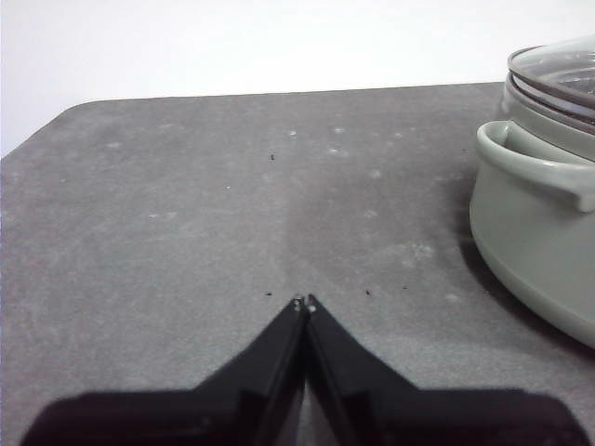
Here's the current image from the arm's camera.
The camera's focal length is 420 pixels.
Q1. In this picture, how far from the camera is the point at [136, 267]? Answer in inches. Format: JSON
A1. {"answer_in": 13.3}

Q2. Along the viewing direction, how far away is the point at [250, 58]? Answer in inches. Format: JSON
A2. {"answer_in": 28.4}

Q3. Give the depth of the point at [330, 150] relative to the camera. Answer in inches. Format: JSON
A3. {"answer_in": 20.6}

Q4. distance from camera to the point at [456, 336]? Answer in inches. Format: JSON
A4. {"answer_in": 10.6}

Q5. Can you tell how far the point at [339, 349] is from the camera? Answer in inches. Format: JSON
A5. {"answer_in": 3.7}

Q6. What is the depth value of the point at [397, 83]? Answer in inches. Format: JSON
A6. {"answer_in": 30.1}

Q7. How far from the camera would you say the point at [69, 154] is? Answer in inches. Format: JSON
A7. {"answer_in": 21.1}

